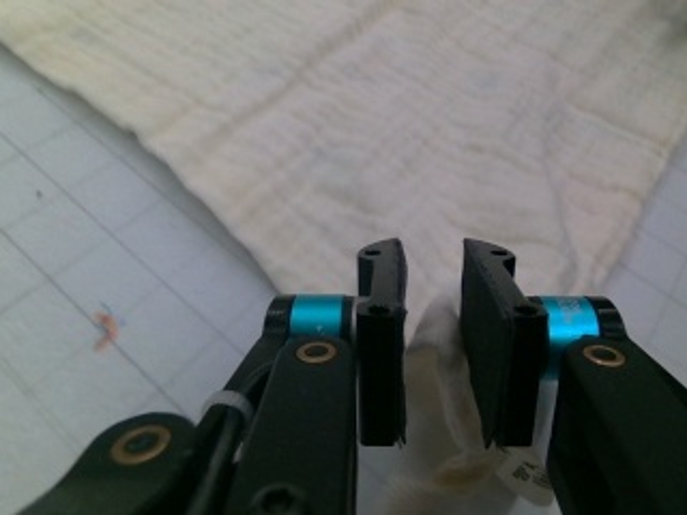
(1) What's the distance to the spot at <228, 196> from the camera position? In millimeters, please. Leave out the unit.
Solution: 157
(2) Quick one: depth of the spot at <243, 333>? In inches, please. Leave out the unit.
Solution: 5
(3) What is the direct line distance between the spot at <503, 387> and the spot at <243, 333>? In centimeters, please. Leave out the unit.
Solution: 8
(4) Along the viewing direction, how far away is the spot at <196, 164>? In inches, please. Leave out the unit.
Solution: 6
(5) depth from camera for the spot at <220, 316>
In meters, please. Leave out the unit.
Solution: 0.13
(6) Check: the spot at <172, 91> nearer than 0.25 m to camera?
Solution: yep
